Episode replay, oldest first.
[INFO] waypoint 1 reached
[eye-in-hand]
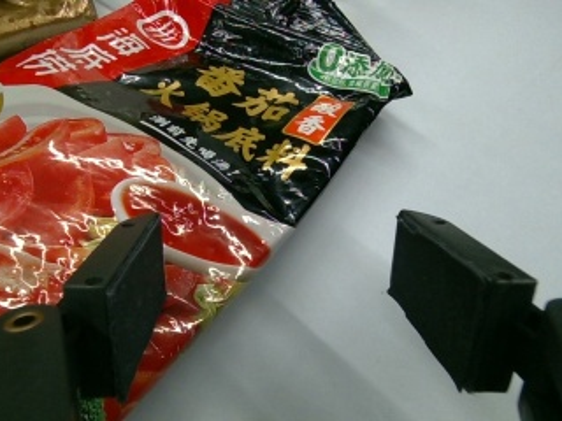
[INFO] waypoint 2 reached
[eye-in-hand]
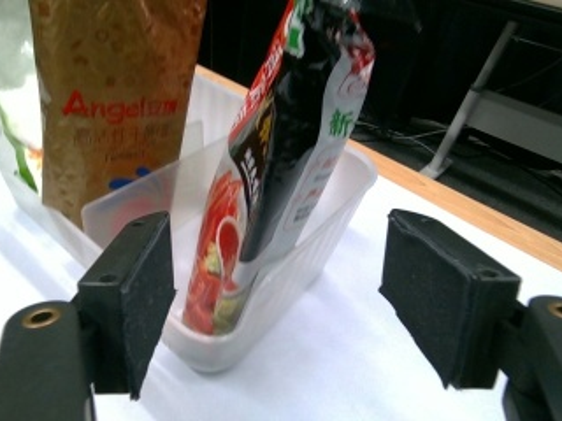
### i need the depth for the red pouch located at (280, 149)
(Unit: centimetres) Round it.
I'd say 11 cm.

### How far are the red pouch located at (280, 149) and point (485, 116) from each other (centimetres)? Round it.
Roughly 166 cm.

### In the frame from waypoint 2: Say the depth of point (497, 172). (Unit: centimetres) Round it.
Approximately 182 cm.

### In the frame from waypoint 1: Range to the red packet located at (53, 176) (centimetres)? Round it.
The depth is 11 cm.

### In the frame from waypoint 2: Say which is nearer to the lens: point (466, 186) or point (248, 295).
Looks like point (248, 295).

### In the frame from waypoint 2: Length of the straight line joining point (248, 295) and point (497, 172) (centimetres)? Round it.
It's about 195 cm.

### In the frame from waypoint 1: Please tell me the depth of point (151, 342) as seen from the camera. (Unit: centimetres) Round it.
Estimated at 9 cm.

